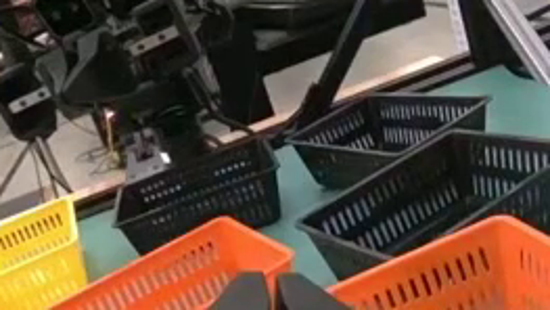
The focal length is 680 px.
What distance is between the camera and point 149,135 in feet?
2.496

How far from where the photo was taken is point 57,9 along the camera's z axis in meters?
0.576

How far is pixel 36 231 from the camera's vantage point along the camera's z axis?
810 mm

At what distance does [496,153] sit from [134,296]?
31.5cm

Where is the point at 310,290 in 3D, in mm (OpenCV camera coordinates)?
(5, 19, 96)

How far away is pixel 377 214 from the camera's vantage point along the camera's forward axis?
1.880 ft

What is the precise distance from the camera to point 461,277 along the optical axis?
41.9 cm

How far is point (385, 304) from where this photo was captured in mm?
403

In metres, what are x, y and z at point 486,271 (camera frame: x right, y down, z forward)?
(0.128, 0.071, 0.425)

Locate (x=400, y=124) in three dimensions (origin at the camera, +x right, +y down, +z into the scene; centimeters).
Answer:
(13.4, -3.2, 75.5)

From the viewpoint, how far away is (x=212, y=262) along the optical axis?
575mm

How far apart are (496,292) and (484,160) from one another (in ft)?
0.562

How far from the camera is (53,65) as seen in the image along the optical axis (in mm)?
559

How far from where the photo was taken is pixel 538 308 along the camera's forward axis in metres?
0.402
